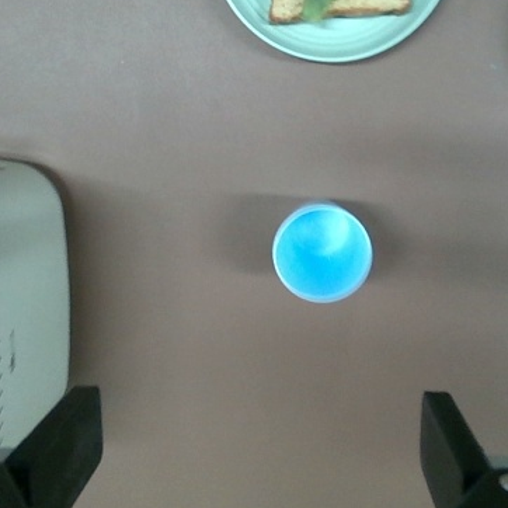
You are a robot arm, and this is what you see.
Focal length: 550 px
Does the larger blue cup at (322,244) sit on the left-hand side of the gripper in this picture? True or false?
False
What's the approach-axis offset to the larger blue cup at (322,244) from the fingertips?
About 33.9 centimeters, forward only.
